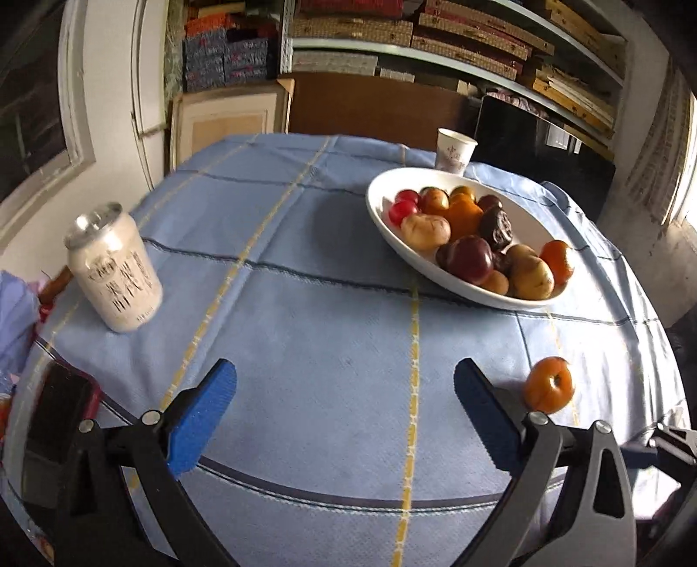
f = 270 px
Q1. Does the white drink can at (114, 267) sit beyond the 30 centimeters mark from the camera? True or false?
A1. false

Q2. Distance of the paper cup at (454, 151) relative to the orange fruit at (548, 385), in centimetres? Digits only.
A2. 39.1

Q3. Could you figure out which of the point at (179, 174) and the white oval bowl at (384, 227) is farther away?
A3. point at (179, 174)

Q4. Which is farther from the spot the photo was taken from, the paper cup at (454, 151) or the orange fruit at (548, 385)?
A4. paper cup

